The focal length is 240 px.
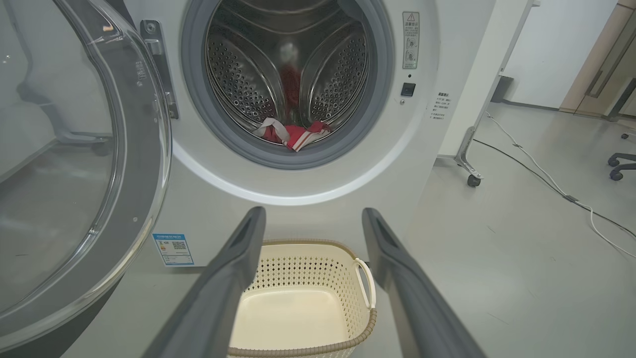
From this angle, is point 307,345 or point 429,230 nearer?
point 307,345

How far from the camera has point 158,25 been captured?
0.32 metres

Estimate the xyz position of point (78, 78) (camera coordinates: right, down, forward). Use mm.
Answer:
(-230, -113, 220)

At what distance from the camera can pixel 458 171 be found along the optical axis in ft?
4.06

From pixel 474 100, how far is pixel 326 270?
1018 mm

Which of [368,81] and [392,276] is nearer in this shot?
[392,276]

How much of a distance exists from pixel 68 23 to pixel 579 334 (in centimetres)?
107.7

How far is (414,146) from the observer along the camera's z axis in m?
0.45

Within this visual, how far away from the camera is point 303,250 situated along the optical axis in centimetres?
54.1

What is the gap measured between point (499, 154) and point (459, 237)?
103.2 cm

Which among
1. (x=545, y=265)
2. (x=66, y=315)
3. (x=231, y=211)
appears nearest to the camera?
(x=66, y=315)

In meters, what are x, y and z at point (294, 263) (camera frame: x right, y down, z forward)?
(-0.051, 0.158, 0.558)

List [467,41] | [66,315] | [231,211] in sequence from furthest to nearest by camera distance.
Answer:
[231,211] → [467,41] → [66,315]

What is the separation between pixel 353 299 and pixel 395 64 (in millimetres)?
448

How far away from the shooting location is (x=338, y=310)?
551 mm

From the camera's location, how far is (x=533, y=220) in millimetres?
953

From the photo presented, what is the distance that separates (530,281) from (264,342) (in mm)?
773

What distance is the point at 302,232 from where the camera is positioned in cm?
55.0

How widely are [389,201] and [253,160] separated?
30.0 centimetres

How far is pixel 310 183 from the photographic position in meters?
0.50

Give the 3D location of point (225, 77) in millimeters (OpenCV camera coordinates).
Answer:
(-272, -350, 709)

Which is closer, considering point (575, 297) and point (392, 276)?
point (392, 276)

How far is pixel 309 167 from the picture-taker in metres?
0.47
